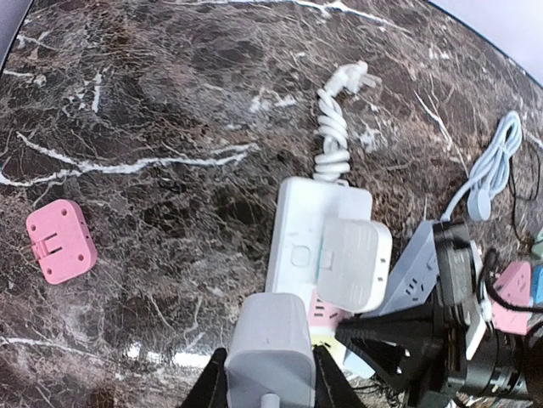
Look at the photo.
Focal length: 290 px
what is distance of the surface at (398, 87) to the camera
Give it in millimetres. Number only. 284
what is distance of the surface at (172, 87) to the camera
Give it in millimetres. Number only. 237
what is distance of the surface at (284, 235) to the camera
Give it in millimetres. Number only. 223
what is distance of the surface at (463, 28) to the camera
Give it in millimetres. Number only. 319
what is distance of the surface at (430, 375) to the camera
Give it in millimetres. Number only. 157
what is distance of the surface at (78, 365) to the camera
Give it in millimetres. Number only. 212
